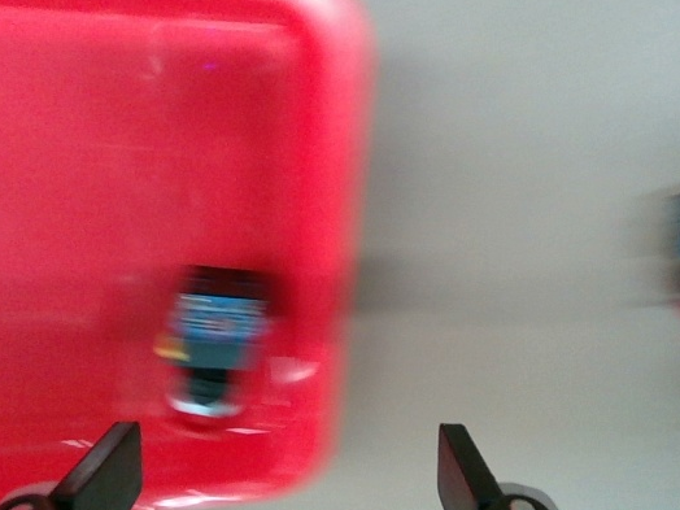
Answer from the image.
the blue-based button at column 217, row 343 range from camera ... 9 inches.
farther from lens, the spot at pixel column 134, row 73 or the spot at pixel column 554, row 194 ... The spot at pixel column 554, row 194.
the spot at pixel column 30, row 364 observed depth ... 10 inches.
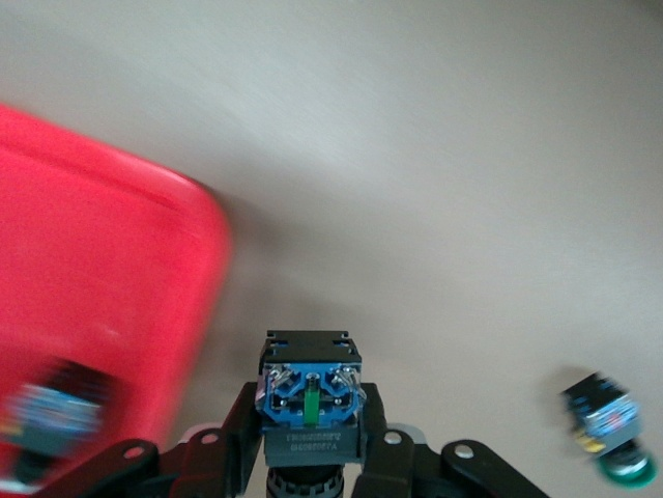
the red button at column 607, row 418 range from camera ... 11 inches.
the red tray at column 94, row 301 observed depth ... 9 inches.
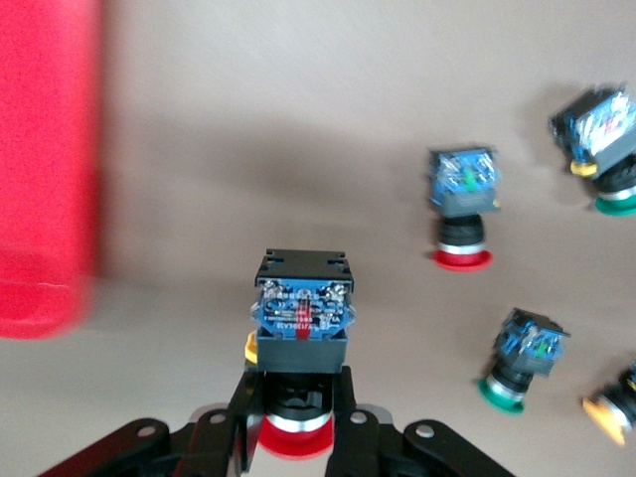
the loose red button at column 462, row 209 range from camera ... 9 inches.
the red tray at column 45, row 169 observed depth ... 9 inches.
